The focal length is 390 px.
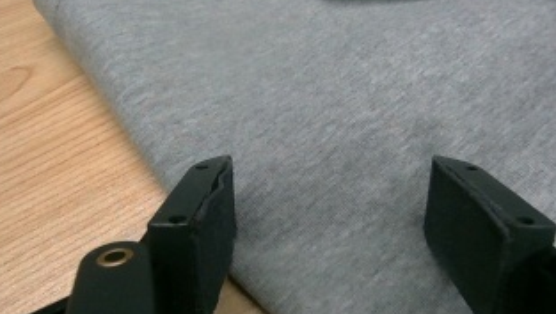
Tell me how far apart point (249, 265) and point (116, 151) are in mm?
62

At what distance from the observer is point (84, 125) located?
0.132 metres

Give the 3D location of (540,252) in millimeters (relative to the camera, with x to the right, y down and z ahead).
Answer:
(47, 17, 66)

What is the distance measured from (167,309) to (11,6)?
6.42 inches

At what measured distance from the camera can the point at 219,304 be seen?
97 mm

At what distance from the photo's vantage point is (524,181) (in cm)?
9.7

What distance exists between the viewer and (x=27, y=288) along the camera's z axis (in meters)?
0.103

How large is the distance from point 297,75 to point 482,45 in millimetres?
64

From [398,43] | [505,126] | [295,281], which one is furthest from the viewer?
[398,43]

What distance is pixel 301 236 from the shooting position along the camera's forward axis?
94mm

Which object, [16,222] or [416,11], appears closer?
[16,222]

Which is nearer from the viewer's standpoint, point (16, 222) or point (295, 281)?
point (295, 281)

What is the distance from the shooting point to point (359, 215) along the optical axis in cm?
9.7

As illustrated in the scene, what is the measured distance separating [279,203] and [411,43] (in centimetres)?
7.4

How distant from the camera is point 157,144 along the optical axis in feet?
0.337

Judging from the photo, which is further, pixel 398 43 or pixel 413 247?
pixel 398 43

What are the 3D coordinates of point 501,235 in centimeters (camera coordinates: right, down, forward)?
(4.0, 1.4, 6.7)

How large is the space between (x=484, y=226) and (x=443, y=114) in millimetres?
47

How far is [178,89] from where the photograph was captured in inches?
4.53

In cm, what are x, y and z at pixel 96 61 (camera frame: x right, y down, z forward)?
(-5.6, -3.0, 12.2)

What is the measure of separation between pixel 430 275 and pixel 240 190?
0.164ft

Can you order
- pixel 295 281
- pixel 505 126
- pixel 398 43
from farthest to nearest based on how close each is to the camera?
1. pixel 398 43
2. pixel 505 126
3. pixel 295 281

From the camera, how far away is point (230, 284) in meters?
0.088
